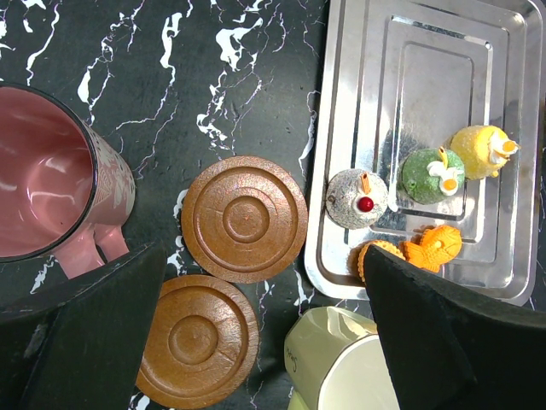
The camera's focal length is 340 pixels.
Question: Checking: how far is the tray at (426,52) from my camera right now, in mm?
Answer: The tray at (426,52) sits about 345 mm away.

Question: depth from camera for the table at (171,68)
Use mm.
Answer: That's 291 mm.

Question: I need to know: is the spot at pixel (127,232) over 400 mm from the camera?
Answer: No.

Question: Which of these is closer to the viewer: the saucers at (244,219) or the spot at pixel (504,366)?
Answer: Should be the spot at pixel (504,366).

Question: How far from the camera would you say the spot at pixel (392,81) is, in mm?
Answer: Roughly 335 mm.

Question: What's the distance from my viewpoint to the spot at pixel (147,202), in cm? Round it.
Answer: Estimated at 28 cm.

